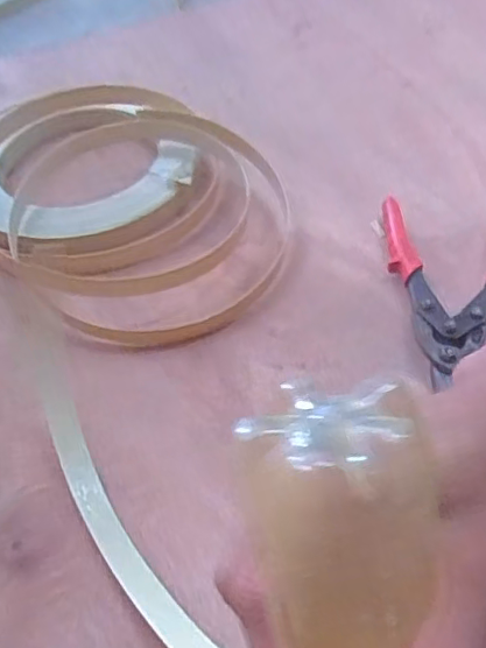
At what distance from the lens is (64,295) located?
56.6cm

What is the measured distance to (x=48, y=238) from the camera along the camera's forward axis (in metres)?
0.62

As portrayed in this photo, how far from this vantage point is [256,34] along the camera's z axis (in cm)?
88.3

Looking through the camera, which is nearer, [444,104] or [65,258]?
[65,258]

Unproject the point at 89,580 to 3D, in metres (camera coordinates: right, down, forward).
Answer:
(-0.100, 0.168, 0.426)

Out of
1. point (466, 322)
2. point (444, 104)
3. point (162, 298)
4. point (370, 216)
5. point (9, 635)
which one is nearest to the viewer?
point (9, 635)

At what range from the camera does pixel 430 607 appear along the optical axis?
175mm

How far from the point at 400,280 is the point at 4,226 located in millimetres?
361

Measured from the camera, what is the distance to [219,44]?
0.85 m

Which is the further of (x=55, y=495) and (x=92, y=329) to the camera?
(x=92, y=329)

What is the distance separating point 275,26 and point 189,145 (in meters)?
0.32

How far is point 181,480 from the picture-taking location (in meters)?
0.47

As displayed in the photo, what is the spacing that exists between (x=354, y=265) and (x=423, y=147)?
0.20 metres

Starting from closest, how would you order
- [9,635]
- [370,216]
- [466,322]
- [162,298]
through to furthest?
[9,635]
[466,322]
[162,298]
[370,216]

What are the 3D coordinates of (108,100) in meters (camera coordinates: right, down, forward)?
(-0.130, -0.218, 0.716)

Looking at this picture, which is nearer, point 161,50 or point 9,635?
point 9,635

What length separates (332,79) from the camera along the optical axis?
0.79 meters

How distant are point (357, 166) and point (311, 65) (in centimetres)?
19.0

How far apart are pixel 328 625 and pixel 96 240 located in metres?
0.47

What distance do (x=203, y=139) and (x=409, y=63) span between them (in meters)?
0.32

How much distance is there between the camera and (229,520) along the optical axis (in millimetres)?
440

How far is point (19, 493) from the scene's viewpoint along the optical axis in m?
0.48

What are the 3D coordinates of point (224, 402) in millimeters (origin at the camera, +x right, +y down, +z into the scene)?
(-13, 62, 510)
